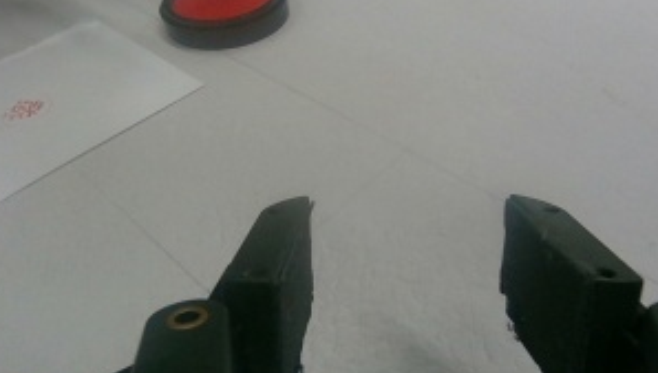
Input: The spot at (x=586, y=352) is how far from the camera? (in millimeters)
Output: Somewhere near 68mm.
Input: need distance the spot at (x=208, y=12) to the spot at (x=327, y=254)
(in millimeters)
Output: roughly 166mm
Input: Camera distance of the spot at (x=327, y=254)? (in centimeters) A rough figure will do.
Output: The camera is 16cm from the spot at (x=327, y=254).
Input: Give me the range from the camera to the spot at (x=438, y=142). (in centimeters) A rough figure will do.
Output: About 19cm.
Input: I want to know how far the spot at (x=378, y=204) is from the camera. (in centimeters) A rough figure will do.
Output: 17cm from the camera.
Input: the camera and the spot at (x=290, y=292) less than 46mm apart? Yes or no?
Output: No
